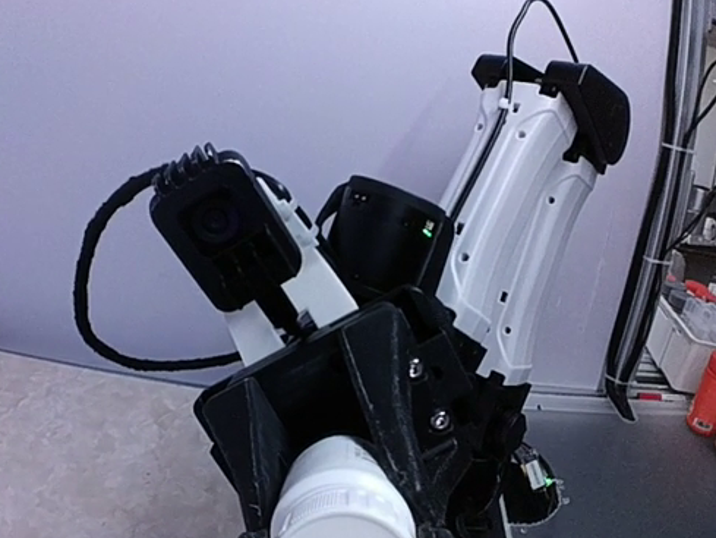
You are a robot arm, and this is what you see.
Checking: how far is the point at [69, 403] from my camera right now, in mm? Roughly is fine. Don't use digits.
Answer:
five hundred forty-eight millimetres
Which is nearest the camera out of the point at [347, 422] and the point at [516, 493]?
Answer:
the point at [347, 422]
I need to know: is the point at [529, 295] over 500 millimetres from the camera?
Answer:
nope
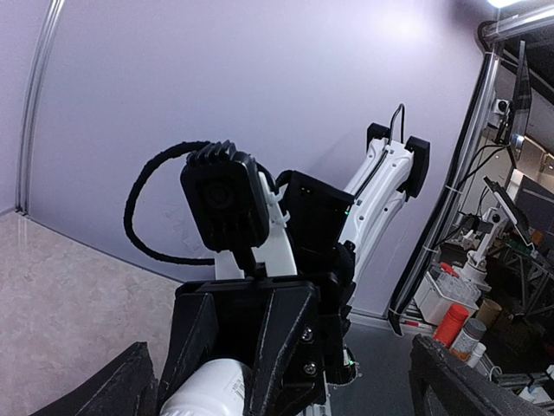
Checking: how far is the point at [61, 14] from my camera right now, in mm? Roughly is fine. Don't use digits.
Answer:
five hundred seventeen millimetres
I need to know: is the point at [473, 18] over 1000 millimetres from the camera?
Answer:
nope
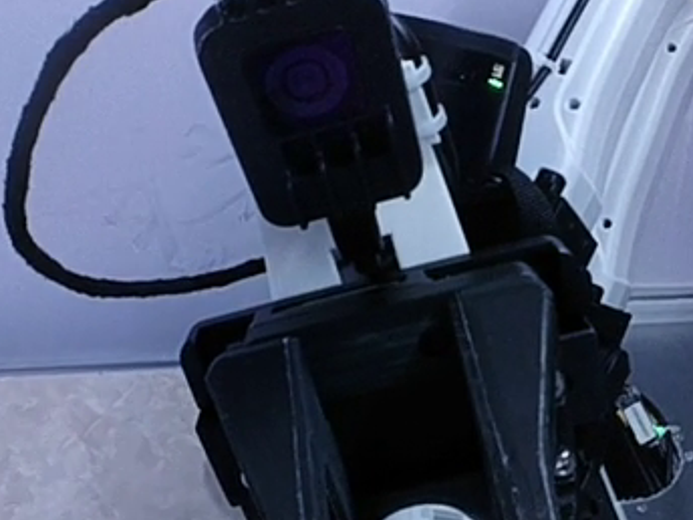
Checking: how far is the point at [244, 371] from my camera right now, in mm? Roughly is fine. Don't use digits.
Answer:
one hundred forty-five millimetres
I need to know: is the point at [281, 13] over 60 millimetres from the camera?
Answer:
yep
